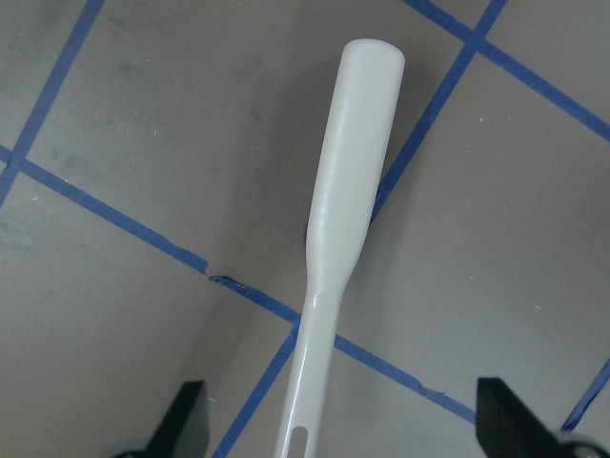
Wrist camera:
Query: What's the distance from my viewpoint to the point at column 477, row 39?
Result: 31.1 centimetres
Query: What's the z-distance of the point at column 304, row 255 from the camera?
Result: 33.1 centimetres
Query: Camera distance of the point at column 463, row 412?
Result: 35.6 centimetres
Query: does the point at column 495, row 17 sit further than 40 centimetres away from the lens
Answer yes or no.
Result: no
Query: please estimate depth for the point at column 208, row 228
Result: 32.5 centimetres
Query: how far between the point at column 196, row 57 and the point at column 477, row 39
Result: 19.7 centimetres
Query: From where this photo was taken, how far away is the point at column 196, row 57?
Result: 30.6 centimetres
